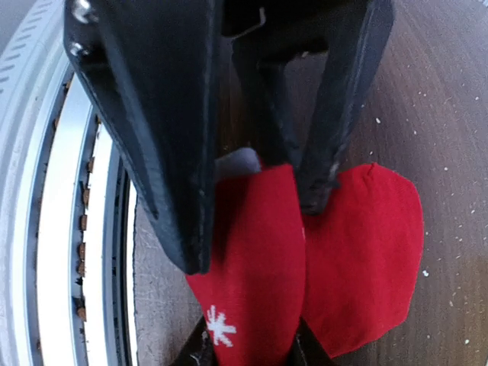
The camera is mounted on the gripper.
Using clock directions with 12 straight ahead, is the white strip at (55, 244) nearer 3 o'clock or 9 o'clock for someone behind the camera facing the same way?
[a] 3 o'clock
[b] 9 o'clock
b
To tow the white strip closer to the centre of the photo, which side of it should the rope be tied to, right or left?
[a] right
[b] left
a
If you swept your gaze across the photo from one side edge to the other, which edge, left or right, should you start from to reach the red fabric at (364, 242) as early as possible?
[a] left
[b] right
b
